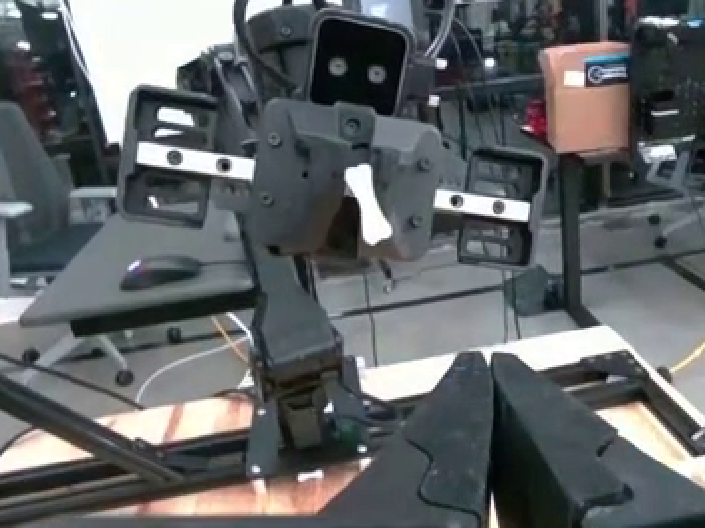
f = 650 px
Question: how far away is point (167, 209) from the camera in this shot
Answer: About 0.291 m.

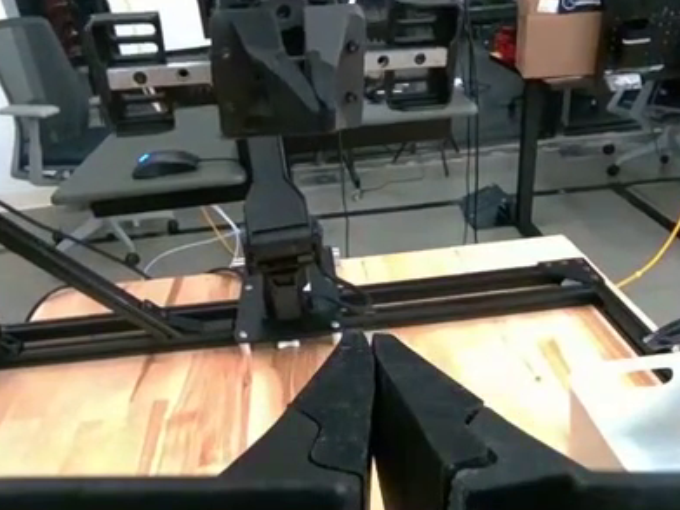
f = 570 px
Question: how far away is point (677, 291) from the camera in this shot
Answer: About 2.186 m.

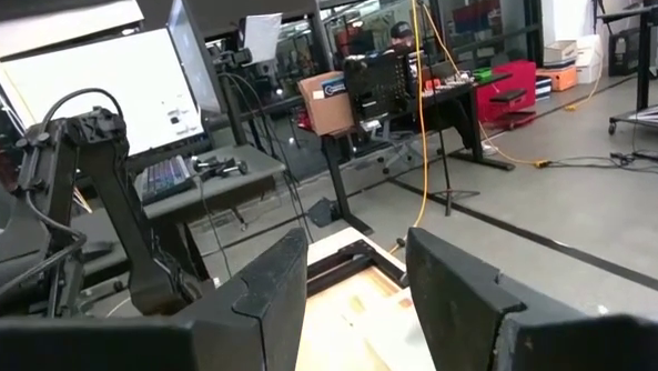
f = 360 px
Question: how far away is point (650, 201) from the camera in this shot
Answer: About 2.069 m.

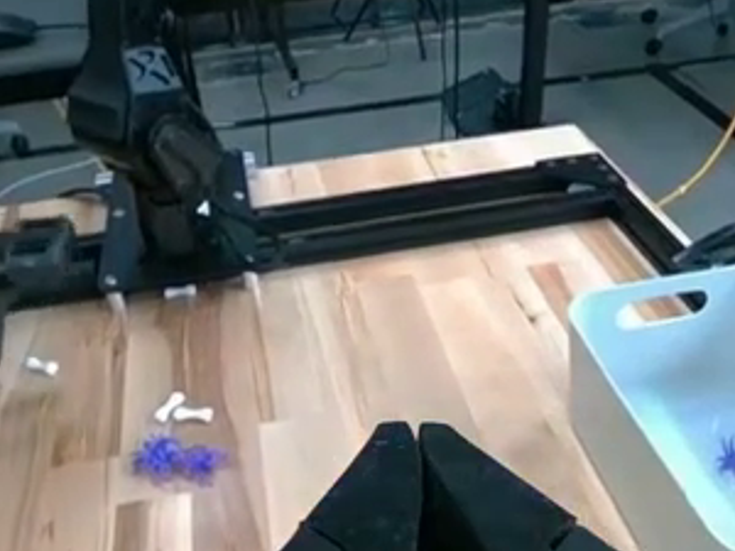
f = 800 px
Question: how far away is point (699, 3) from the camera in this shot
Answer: About 3.351 m.

